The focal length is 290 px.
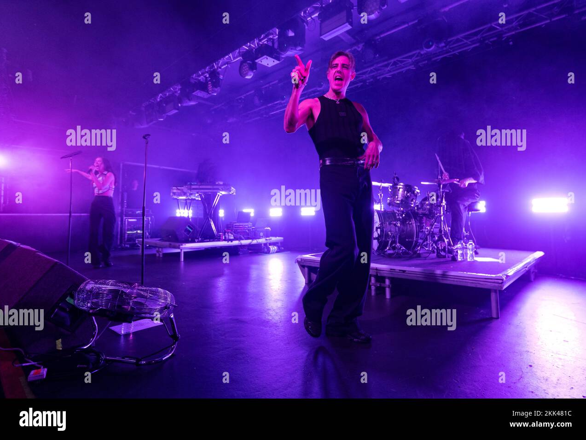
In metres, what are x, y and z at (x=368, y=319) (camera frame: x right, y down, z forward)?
(0.76, 1.00, 2.90)

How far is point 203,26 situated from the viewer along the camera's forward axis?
5.25 meters

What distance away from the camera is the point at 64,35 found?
5.63 metres

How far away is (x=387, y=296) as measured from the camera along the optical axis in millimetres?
3787

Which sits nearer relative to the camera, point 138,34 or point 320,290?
point 320,290

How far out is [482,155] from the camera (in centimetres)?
704

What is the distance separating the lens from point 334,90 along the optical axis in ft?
7.79

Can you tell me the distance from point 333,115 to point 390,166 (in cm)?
709

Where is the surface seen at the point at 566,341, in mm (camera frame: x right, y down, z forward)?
(2209, 977, 2321)

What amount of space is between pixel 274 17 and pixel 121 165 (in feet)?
28.6

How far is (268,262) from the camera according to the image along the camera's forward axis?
7.13 metres

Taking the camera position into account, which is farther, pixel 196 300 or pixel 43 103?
pixel 43 103

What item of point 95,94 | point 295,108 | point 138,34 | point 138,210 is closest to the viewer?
point 295,108

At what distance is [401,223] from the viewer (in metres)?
4.91

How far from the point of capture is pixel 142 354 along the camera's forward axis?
2.09 meters

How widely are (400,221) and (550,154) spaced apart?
4.00 m

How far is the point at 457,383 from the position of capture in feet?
5.50

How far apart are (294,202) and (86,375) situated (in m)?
10.1

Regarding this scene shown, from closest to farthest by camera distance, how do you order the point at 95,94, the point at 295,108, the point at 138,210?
the point at 295,108 < the point at 95,94 < the point at 138,210

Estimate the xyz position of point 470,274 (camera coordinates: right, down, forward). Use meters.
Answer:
(1.93, 0.59, 3.12)

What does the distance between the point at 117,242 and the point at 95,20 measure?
726cm

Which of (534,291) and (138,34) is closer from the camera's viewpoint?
(534,291)

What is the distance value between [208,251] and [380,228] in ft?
18.8
